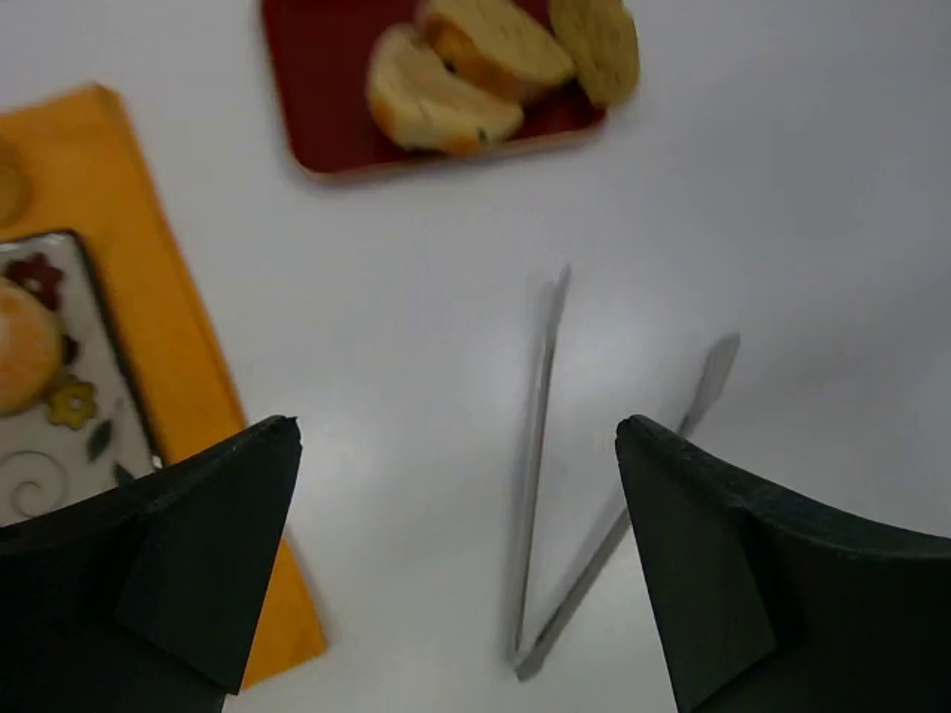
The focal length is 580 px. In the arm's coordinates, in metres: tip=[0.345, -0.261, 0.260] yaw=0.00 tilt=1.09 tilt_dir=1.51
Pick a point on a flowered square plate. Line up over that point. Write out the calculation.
Flowered square plate: pixel (80, 441)
Going straight down, the gripper lands at: (427, 460)
Error right in the picture ≈ -0.207 m
Error up in the picture ≈ 0.009 m
Picture right, in the arm's axes = (cos(yaw), sin(yaw)) = (cos(0.00), sin(0.00)) = (1.000, 0.000)
Picture up, in the arm's axes = (-sin(yaw), cos(yaw)) = (0.000, 1.000)
Move = error right × picture right + error up × picture up = -0.207 × (1.000, 0.000) + 0.009 × (0.000, 1.000) = (-0.207, 0.009) m
New position = tip + move = (0.345, -0.261) + (-0.207, 0.009) = (0.138, -0.252) m
Length of the move = √((-0.207)² + 0.009²) = 0.207 m
Lined up to begin with (within 0.02 m)? 0.207 ≥ 0.02, so no
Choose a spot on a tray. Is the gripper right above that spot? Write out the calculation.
Tray: pixel (321, 40)
Going straight down, the gripper lands at: (427, 460)
Error right in the picture ≈ -0.079 m
Error up in the picture ≈ 0.283 m
Picture right, in the arm's axes = (cos(yaw), sin(yaw)) = (cos(0.00), sin(0.00)) = (1.000, 0.000)
Picture up, in the arm's axes = (-sin(yaw), cos(yaw)) = (0.000, 1.000)
Move = error right × picture right + error up × picture up = -0.079 × (1.000, 0.000) + 0.283 × (0.000, 1.000) = (-0.079, 0.283) m
New position = tip + move = (0.345, -0.261) + (-0.079, 0.283) = (0.266, 0.022) m
Length of the move = √((-0.079)² + 0.283²) = 0.294 m
Lined up (within 0.02 m)? 0.294 ≥ 0.02, so no
